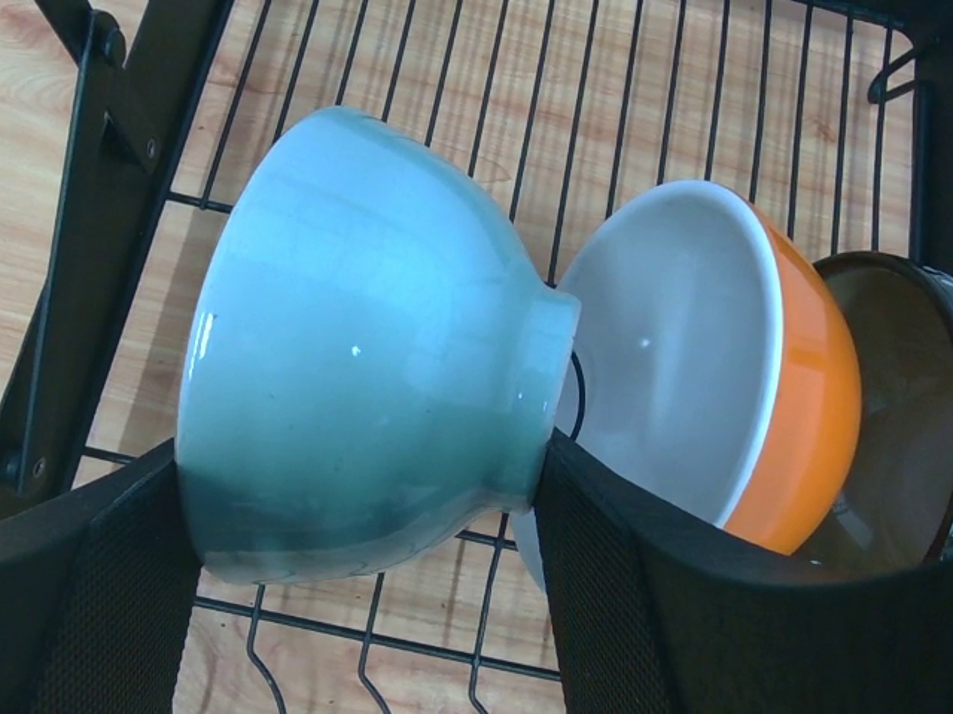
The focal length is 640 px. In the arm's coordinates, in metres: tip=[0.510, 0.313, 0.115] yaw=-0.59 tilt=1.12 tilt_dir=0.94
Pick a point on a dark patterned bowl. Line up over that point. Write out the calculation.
Dark patterned bowl: pixel (938, 497)
Where the gripper would land: (375, 437)
Offset right in the image ~ 0.117 m
Offset up in the image ~ -0.015 m
Image right, in the arm's axes = (cos(yaw), sin(yaw)) = (cos(-0.59), sin(-0.59)) = (0.831, -0.556)
Image up, in the arm's axes = (-sin(yaw), cos(yaw)) = (0.556, 0.831)
Move = offset right * image right + offset up * image up = 0.117 * (0.831, -0.556) + (-0.015) * (0.556, 0.831) = (0.089, -0.078) m
Target = tip + move = (0.510, 0.313) + (0.089, -0.078) = (0.599, 0.235) m
Length of the move = sqrt(0.089**2 + (-0.078)**2) = 0.118 m
Already lined up (within 0.02 m)? 0.118 >= 0.02, so no
